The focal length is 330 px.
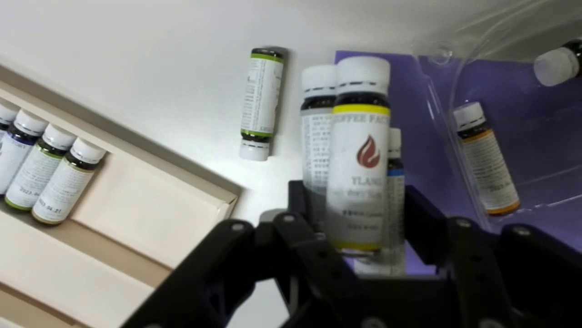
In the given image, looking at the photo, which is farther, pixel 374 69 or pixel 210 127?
pixel 210 127

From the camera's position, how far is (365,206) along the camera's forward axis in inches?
5.72

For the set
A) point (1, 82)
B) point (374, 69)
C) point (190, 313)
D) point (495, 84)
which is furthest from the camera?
point (1, 82)

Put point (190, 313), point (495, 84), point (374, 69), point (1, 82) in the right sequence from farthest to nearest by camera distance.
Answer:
1. point (1, 82)
2. point (495, 84)
3. point (374, 69)
4. point (190, 313)

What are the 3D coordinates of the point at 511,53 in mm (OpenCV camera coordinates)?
(153, -79, 234)

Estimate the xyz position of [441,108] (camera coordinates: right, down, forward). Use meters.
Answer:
(0.109, -0.042, 0.244)

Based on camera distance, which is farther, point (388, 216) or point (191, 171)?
point (191, 171)

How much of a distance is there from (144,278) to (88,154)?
4.19 inches

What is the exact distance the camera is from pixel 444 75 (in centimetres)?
24.1

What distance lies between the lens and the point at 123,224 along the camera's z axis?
0.280 meters

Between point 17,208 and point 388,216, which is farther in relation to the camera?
point 17,208

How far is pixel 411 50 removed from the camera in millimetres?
241

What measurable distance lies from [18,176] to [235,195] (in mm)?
162

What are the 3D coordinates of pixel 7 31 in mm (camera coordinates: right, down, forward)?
(-227, -107, 266)

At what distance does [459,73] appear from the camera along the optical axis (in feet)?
0.785

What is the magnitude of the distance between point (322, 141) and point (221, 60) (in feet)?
0.444

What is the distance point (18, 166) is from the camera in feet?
0.835

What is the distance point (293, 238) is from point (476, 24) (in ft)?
0.708

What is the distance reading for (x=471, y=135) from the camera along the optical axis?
22.6 cm

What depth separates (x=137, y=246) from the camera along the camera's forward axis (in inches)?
11.09

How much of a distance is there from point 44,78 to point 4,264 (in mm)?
167

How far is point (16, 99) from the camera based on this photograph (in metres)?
0.246

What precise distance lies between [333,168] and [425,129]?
0.128 metres
